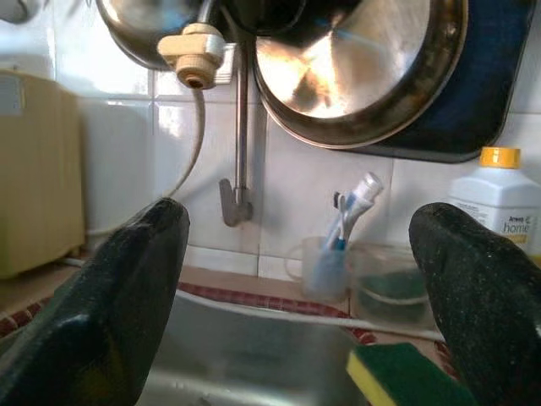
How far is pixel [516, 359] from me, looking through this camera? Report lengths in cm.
6.1 cm
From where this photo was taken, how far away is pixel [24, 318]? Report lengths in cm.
39.4 cm
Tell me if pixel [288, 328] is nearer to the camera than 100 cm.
Yep
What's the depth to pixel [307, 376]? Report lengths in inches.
17.6 in
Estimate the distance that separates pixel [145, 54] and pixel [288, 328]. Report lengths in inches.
15.9 in
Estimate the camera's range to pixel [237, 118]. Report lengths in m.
0.485 m
